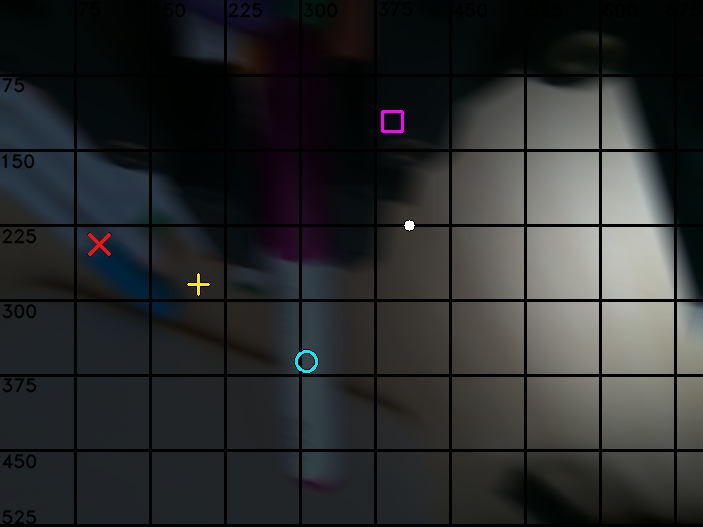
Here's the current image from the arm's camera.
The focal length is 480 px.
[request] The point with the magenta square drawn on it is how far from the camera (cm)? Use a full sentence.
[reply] The picture puts the point with the magenta square drawn on it at a depth of 6 cm.
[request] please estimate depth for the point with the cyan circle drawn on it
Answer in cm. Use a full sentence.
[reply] In this image, the depth of the point with the cyan circle drawn on it is roughly 12 cm.
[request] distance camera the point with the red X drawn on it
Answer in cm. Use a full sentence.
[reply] The camera is separated from the point with the red X drawn on it by 21 cm.
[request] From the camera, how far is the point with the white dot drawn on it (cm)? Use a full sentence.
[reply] Looking through the camera, the point with the white dot drawn on it is about 21 cm away.
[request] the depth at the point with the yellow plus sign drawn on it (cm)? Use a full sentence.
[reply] The z-distance from the camera to the point with the yellow plus sign drawn on it is 24 cm.
